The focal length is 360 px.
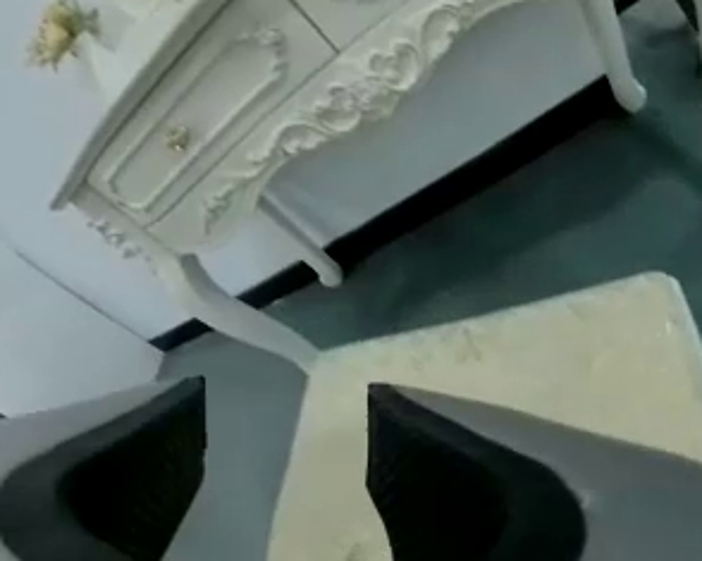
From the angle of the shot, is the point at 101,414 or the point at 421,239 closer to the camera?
the point at 101,414

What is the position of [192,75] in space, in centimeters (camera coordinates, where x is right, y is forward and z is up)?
(-17.5, 33.6, 23.0)

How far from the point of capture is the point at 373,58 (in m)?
0.353

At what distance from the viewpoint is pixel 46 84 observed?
24.41 inches

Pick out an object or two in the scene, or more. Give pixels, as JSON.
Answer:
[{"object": "cushion", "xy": [547, 378]}]

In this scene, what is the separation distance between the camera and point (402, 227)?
44.77 inches

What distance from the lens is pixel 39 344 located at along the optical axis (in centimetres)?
114.4

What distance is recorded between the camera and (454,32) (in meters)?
0.332

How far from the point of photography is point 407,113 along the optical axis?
845 millimetres

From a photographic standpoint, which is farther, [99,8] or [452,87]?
[452,87]

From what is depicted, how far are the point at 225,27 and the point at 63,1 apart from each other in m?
0.609

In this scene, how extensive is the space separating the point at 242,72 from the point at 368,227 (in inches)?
31.98

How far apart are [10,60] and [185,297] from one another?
0.797 metres

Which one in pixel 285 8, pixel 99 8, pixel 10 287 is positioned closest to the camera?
pixel 285 8

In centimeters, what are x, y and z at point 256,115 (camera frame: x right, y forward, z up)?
(-10.9, 38.9, 19.6)

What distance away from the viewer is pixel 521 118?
867 millimetres

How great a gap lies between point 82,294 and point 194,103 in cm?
136.3

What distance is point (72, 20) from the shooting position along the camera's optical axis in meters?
0.480
